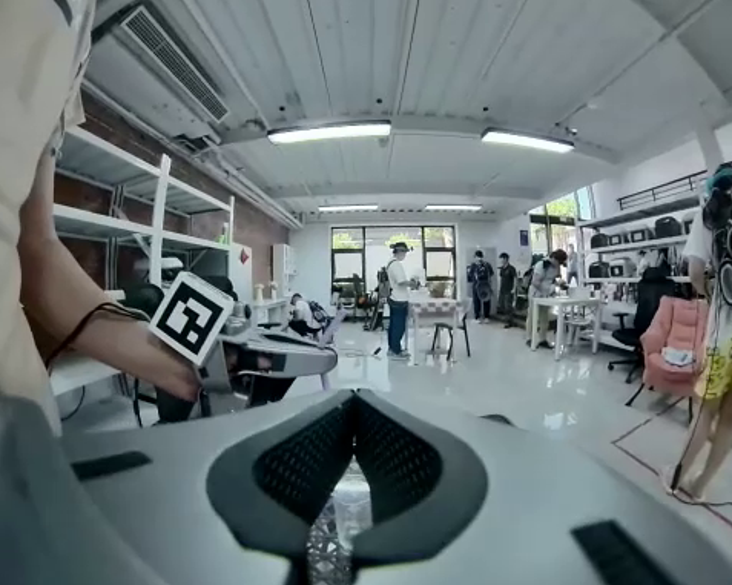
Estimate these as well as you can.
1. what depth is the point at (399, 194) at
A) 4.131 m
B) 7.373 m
A
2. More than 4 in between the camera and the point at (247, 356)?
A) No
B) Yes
B
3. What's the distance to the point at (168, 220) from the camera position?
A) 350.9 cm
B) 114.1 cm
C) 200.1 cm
C
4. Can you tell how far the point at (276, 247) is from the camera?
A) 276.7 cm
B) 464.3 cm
B
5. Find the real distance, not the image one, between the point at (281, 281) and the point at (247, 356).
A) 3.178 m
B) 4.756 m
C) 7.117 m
B
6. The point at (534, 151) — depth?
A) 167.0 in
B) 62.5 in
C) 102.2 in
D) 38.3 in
C
